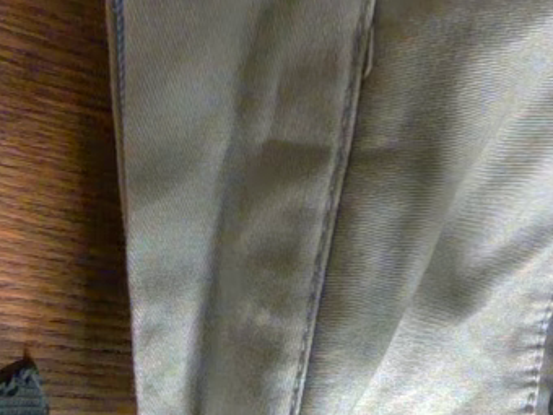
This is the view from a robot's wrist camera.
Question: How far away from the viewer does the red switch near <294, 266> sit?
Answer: The camera can't see the red switch from here.

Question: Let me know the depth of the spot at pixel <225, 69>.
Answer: The camera is 0.094 m from the spot at pixel <225, 69>.

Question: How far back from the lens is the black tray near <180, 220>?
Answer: This photo doesn't show any black tray.

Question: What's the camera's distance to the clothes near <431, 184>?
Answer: It's roughly 0.108 m from the lens.

